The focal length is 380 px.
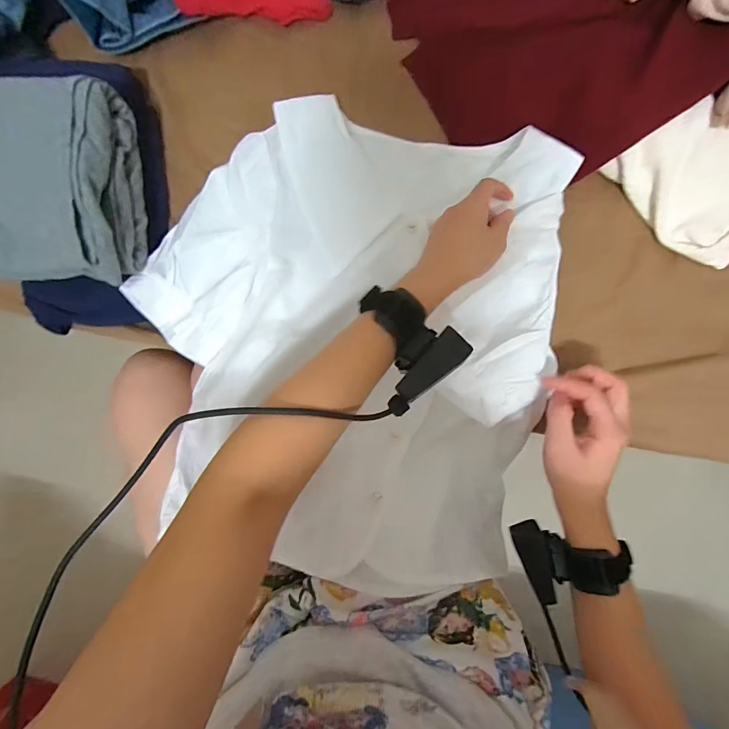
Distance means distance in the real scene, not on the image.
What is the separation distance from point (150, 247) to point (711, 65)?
540mm

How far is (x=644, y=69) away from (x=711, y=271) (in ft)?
0.678

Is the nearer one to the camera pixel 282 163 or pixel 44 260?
pixel 44 260

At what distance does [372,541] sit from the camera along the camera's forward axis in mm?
358

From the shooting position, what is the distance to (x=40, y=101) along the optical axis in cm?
30.8

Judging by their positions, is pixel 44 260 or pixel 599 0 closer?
pixel 44 260

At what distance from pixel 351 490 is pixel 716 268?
0.437 meters

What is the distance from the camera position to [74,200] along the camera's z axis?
31.5 cm

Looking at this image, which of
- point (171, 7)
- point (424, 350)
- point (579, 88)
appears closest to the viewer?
point (424, 350)

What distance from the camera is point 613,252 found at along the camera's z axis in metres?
0.404

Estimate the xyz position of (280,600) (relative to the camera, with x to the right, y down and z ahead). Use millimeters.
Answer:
(-86, 241, 385)

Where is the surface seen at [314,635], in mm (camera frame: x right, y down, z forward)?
(-46, 250, 348)

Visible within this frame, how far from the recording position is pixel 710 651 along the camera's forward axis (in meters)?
0.877

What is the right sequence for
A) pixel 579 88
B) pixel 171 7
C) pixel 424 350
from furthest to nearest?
pixel 171 7, pixel 579 88, pixel 424 350

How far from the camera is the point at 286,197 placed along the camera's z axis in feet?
1.302

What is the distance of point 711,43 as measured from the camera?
32.2cm

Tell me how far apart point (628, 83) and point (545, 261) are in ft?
0.546

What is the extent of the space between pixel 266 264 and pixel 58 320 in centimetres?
24.9

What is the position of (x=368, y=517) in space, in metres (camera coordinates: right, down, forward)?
(0.004, 0.148, 0.365)

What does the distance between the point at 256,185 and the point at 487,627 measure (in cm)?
49.1

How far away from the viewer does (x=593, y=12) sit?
379mm

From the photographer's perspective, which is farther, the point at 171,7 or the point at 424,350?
the point at 171,7

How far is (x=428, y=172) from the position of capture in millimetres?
386
